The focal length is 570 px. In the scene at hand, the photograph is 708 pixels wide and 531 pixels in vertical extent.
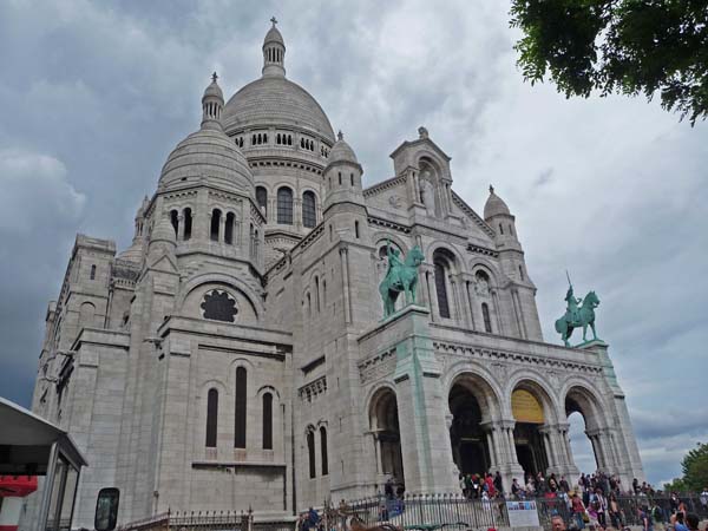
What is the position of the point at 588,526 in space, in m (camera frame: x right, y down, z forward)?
(7.36, 8.22, 17.92)

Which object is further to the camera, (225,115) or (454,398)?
(225,115)

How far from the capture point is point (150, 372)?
29.1 meters

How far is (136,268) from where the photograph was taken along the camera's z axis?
40.3 meters

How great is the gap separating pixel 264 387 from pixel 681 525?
72.4 ft

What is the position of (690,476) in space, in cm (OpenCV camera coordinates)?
(3996, 2498, 6762)

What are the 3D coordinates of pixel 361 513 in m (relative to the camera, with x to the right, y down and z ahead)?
(0.28, 9.20, 21.11)

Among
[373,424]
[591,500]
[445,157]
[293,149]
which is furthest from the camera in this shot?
[293,149]

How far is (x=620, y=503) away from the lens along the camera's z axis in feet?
71.9

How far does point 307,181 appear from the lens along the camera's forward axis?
49750 mm

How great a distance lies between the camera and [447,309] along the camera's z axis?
105 ft

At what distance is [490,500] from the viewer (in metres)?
18.6

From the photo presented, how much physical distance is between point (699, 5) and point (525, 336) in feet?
83.8

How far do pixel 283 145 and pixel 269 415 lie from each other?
1125 inches

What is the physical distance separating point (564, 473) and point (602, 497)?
241cm

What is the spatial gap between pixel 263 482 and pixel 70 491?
856cm

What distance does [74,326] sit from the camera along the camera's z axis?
114 feet

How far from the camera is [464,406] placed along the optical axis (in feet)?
91.5

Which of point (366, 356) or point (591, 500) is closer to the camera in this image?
point (591, 500)

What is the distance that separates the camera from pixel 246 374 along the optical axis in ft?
97.5

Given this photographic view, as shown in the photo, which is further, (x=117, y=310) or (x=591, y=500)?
(x=117, y=310)

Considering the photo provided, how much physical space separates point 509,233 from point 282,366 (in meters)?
16.7

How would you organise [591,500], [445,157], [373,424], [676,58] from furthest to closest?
1. [445,157]
2. [373,424]
3. [591,500]
4. [676,58]
